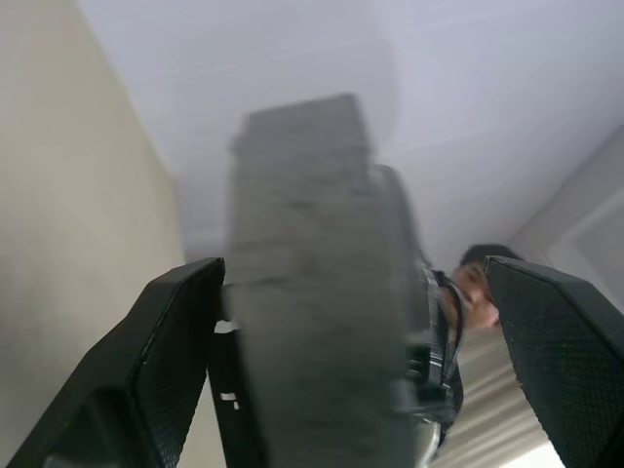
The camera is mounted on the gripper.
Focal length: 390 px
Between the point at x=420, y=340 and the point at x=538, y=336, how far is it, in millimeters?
About 25 millimeters, straight-line.

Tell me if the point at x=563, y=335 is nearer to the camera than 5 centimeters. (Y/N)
N

